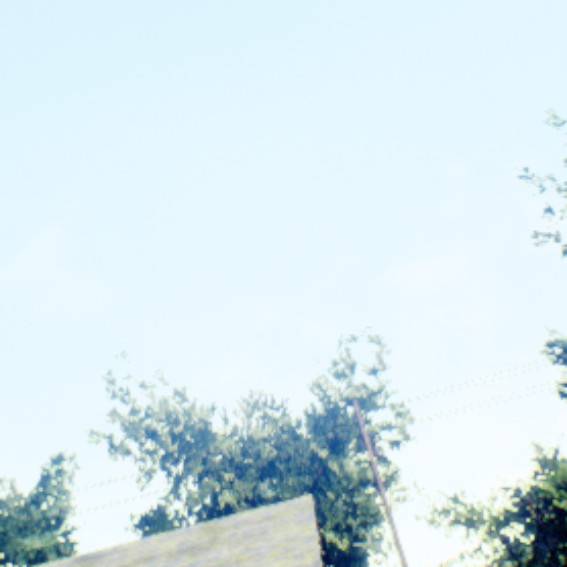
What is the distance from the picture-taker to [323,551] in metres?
15.9

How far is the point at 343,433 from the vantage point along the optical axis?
143 ft

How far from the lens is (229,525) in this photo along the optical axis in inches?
548

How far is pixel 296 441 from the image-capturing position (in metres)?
41.6

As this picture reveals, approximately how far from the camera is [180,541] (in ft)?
44.4

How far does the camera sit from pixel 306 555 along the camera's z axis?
10166mm

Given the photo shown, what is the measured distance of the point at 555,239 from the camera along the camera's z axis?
145 ft

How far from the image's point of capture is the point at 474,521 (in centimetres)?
8237

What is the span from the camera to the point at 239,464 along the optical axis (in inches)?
1539
